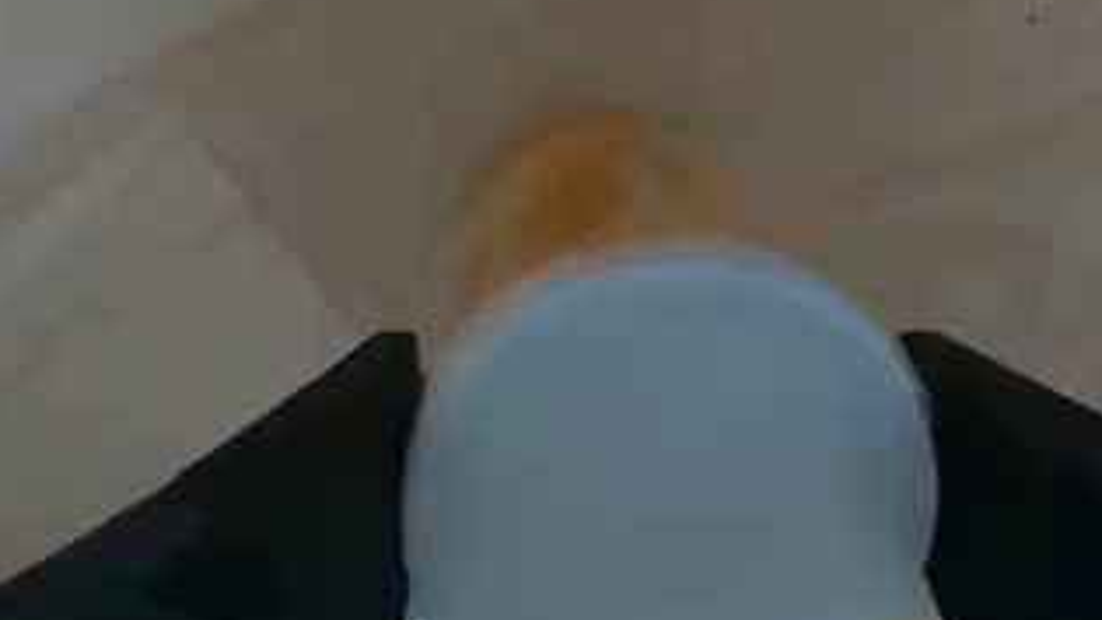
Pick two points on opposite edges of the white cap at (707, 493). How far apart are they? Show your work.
True span ≈ 4.0 cm
Edge pixels: (407, 493), (932, 493)
Span in pixels = 932 - 407 = 525 px
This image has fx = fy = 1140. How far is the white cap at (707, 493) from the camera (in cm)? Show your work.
Distance from the camera = focal length × true span / span in pixels = 1140 × 4.0 / 525 = 8.7 cm
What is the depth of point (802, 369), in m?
0.085
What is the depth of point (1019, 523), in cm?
8.1
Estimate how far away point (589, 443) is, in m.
0.086
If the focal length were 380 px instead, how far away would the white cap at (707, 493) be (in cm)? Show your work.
Distance from the camera = focal length × true span / span in pixels = 380 × 4.0 / 525 = 2.9 cm
